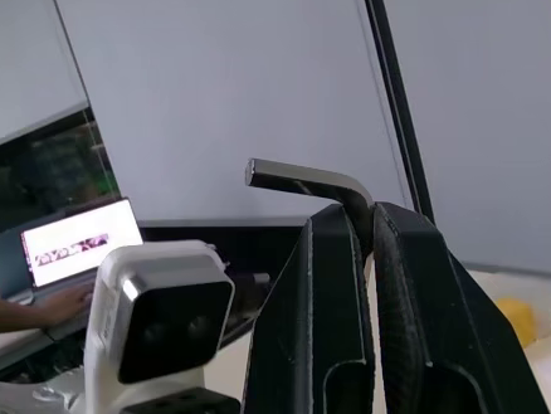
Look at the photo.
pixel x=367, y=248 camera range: 9.6 centimetres
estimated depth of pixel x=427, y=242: 7.6 centimetres
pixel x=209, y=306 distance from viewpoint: 19.3 centimetres
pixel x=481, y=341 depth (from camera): 6.2 centimetres
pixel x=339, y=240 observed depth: 7.8 centimetres
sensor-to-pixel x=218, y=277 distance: 19.3 centimetres
